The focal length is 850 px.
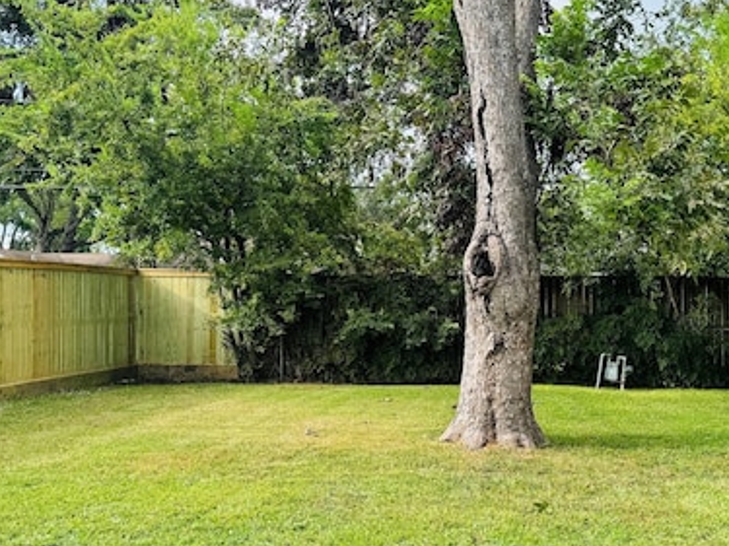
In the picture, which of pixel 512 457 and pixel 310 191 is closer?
pixel 512 457

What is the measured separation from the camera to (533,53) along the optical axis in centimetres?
1039

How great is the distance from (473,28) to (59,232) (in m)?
22.2

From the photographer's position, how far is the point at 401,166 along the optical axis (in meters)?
11.8

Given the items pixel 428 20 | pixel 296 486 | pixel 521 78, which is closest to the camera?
pixel 296 486

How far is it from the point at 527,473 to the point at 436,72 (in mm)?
6845

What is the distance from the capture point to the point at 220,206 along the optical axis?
1196 cm

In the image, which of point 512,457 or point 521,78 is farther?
point 521,78

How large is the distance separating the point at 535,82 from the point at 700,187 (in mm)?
2367

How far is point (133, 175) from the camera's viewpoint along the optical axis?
11394 millimetres

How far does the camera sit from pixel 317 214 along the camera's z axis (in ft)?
40.5

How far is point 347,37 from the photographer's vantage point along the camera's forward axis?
40.4 feet

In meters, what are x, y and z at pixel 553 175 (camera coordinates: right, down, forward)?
(2.56, -1.32, 11.30)

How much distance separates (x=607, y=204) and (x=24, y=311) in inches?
287

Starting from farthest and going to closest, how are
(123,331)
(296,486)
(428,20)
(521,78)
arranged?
1. (123,331)
2. (428,20)
3. (521,78)
4. (296,486)

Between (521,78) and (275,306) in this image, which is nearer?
(521,78)

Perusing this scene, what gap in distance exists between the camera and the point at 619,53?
12012 millimetres

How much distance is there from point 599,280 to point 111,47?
24.5 feet

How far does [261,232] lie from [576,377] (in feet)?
16.2

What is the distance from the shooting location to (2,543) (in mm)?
4030

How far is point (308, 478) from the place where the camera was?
5.36 m

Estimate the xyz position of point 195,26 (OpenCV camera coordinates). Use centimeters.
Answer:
(-226, -335, 1196)

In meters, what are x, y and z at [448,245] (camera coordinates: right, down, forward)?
(1.18, -0.38, 11.85)
